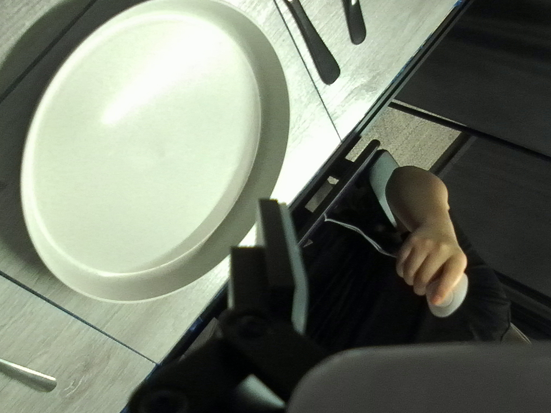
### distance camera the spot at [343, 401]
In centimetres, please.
Approx. 7.5 cm.

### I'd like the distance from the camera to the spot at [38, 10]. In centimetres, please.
Approx. 34.2 cm.

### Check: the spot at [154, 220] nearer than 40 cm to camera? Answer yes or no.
No.

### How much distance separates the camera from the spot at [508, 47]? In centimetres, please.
Approx. 133.0 cm.

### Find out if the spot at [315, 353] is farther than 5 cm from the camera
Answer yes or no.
Yes.

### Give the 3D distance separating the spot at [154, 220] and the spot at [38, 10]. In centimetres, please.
Approx. 19.7 cm.

